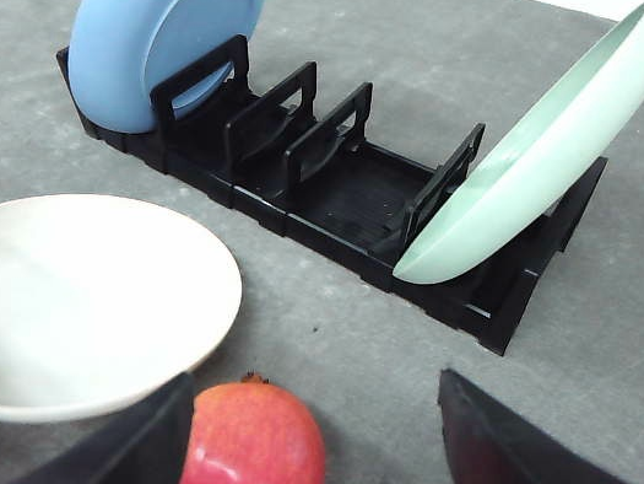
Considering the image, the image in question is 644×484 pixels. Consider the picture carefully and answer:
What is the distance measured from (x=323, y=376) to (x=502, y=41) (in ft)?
1.470

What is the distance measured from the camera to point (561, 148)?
0.233 metres

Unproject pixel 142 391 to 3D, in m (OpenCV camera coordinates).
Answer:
(-0.093, 0.078, 0.287)

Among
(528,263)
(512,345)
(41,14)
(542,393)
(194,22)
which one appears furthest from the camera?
(41,14)

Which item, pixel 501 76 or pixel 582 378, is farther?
pixel 501 76

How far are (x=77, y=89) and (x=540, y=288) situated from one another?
1.152 feet

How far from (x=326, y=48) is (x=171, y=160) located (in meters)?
0.241

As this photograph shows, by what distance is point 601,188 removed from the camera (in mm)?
454

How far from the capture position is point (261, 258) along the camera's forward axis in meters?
0.404

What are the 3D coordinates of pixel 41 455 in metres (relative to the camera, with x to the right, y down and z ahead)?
(-0.157, 0.119, 0.307)

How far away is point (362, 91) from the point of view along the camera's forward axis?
417 mm

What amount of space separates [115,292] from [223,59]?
0.215 m

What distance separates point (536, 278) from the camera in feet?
0.978

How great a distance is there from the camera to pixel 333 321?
367 mm

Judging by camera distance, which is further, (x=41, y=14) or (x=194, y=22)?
(x=41, y=14)

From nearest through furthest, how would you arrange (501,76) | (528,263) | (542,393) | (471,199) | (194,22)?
(528,263) < (542,393) < (471,199) < (194,22) < (501,76)

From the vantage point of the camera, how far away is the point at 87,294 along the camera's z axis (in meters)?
0.366

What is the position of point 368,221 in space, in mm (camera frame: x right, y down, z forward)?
(35, -15, 419)

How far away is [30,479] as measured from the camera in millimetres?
79

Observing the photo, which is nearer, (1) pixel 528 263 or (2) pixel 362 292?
(1) pixel 528 263

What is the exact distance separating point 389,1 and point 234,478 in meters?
0.597

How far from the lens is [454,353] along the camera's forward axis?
1.150ft

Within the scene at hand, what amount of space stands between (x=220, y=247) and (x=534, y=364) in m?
0.217
